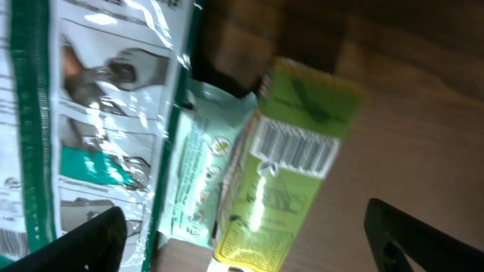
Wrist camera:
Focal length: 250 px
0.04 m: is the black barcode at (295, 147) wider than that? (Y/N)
N
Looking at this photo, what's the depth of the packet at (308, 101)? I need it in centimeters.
Roughly 10.2 cm
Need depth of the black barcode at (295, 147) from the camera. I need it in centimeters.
Roughly 10.7 cm
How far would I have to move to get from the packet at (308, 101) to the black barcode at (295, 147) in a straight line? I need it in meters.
Roughly 0.021 m
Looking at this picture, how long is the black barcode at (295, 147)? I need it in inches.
Roughly 1.4 in
